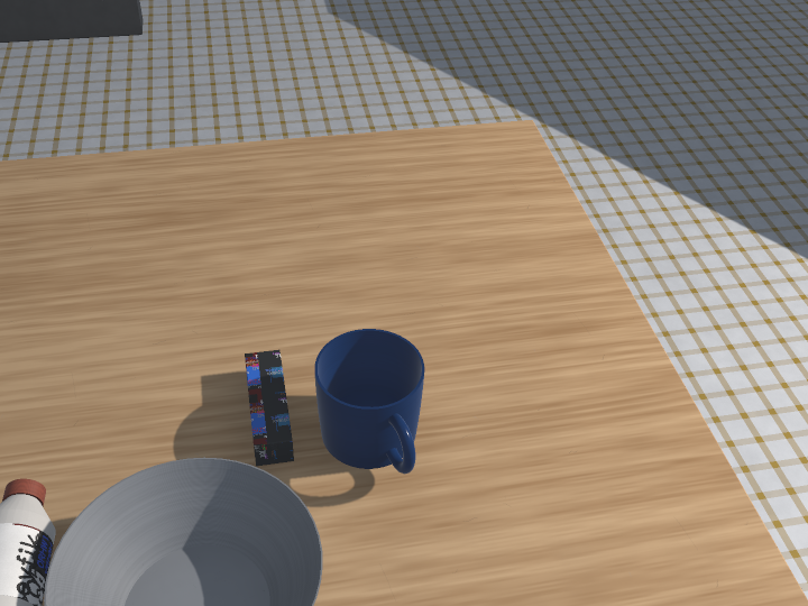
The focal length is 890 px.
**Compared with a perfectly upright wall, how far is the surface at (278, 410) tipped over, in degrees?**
90°

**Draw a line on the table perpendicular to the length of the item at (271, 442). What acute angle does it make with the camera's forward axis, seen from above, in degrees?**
79°

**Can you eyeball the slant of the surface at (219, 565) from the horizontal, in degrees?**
0°

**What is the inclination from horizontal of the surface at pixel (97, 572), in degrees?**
55°

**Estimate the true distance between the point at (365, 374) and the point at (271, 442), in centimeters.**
11.0 cm

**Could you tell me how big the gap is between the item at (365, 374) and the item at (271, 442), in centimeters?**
2.5 cm

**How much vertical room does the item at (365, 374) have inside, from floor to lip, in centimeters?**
7.5 cm

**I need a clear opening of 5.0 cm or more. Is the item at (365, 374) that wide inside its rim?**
yes

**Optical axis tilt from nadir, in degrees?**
47°

